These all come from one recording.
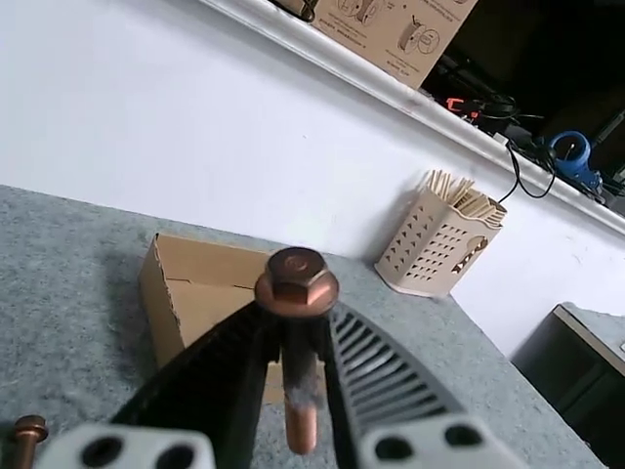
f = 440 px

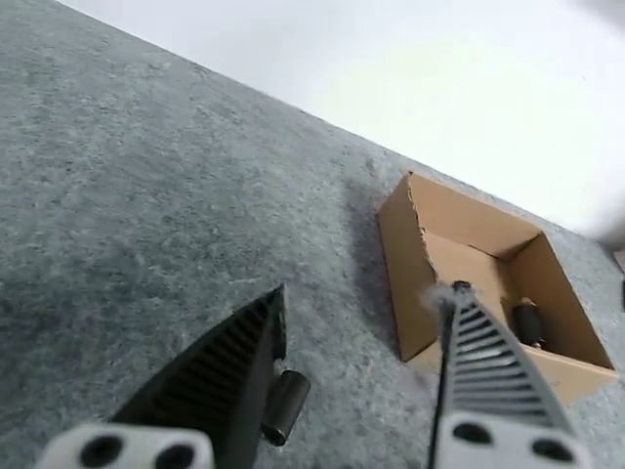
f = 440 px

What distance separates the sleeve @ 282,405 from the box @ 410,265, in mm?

142

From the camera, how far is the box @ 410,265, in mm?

312

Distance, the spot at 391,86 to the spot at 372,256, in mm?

188

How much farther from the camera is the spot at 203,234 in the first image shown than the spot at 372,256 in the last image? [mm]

190

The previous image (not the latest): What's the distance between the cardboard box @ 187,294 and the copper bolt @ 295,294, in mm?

337

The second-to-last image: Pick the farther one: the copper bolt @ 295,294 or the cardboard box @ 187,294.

cardboard box

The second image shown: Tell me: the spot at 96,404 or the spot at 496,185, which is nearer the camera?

spot at 96,404

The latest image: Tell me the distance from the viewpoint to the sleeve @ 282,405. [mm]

217

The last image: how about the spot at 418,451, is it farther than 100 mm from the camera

Yes

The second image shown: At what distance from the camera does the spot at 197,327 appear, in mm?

237

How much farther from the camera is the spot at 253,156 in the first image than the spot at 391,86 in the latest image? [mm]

89

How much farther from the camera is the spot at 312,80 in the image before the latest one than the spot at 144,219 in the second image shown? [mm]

230

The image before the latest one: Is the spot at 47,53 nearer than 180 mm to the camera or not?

No

